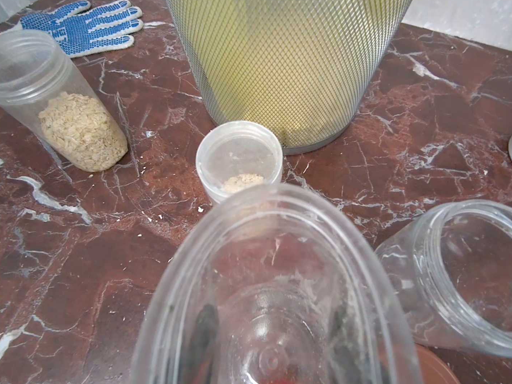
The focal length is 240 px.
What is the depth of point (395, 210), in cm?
26.4
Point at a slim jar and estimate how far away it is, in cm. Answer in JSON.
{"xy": [19, 67], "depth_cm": 20.8}
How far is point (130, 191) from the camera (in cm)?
27.4
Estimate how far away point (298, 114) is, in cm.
23.8
